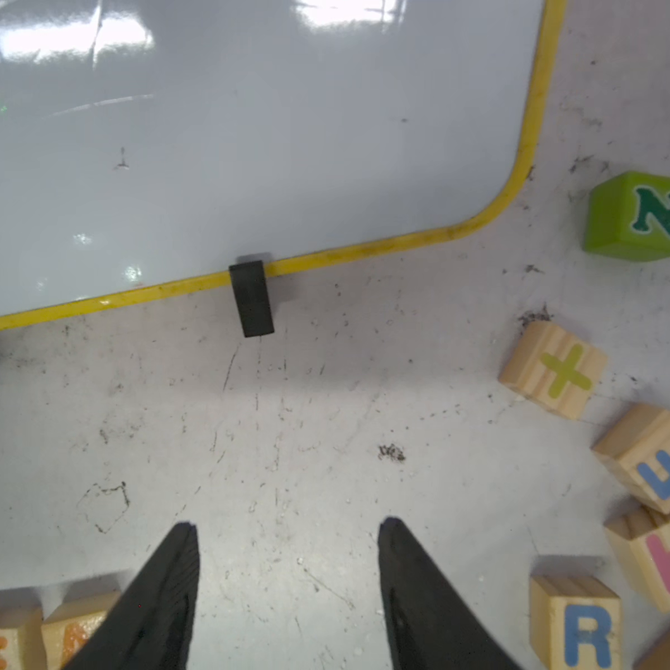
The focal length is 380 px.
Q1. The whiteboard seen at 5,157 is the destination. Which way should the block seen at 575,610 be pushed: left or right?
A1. left

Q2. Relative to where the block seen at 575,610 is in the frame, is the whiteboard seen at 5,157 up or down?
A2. up

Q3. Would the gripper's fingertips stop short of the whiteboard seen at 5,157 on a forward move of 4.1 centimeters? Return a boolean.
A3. true

